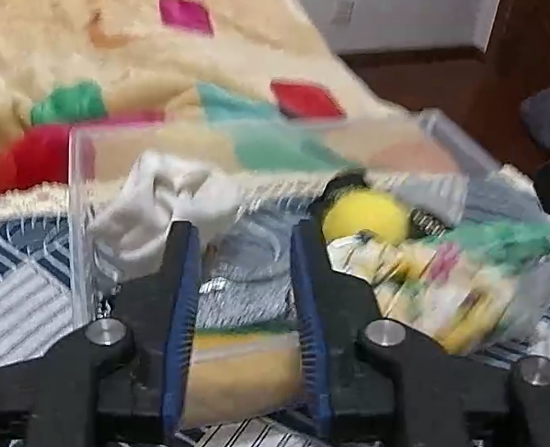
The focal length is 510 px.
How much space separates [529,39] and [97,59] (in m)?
2.023

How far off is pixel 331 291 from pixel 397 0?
2.091 meters

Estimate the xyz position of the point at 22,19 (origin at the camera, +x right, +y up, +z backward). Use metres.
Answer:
(-0.367, 0.280, -0.620)

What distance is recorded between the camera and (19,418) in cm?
7.2

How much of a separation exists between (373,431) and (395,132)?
1.006 ft

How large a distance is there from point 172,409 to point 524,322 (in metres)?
0.266

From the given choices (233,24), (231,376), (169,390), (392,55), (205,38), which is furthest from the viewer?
(392,55)

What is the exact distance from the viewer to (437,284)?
0.639 feet

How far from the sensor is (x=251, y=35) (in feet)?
2.505

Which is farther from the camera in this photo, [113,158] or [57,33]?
[57,33]

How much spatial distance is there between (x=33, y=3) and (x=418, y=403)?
766mm

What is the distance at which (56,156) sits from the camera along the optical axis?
1.440 ft

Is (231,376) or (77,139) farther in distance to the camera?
(77,139)

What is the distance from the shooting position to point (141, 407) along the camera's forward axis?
7.4 centimetres

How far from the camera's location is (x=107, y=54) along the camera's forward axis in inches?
24.30

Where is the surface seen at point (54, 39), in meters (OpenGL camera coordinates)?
(-0.308, 0.246, -0.622)

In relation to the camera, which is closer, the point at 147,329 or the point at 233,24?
the point at 147,329

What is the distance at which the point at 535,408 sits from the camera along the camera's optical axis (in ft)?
0.227

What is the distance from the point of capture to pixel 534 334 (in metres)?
0.299

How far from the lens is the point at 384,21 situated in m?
1.956

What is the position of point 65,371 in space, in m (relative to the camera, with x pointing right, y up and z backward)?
(-0.032, -0.025, -0.074)

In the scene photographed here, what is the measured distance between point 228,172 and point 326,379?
0.314 m

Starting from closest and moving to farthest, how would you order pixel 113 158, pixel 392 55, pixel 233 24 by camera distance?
pixel 113 158
pixel 233 24
pixel 392 55
